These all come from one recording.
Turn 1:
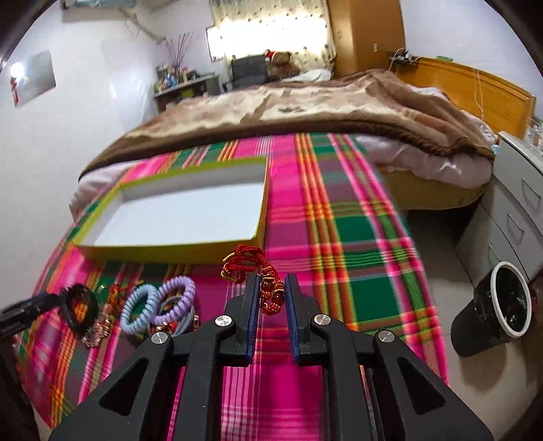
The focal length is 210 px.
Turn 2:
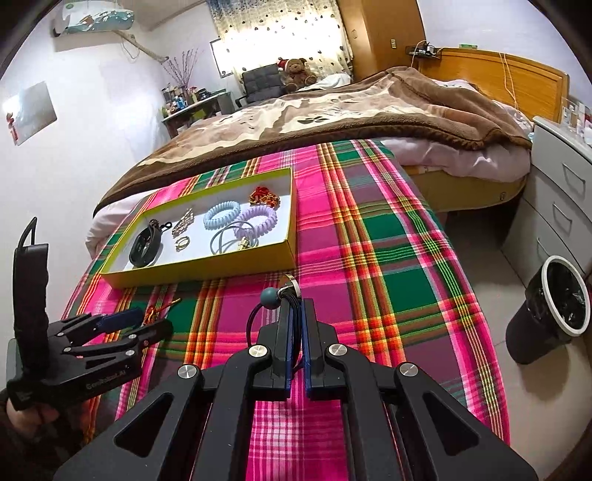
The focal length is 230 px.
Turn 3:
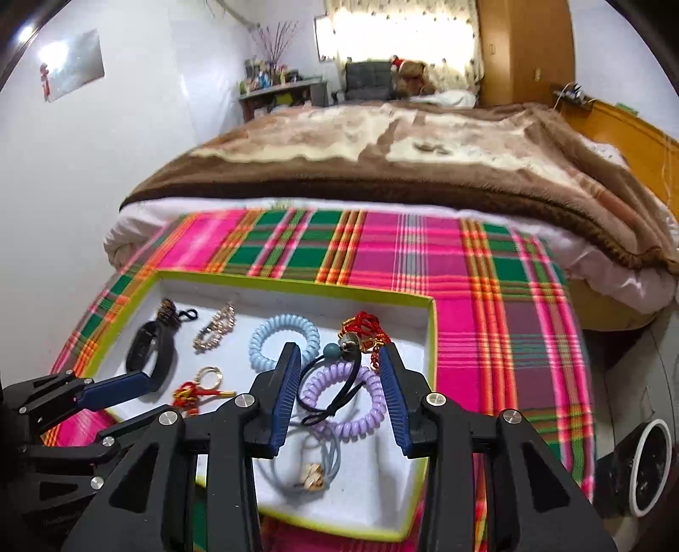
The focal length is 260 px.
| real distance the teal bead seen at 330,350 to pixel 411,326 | 6.0 centimeters. |
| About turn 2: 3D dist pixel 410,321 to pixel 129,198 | 83.0 centimeters. |
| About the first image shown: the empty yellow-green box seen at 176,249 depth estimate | 17.4 centimeters. |
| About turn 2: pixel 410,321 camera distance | 14.3 centimeters. |
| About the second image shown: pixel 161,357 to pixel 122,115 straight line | 223.4 centimeters. |
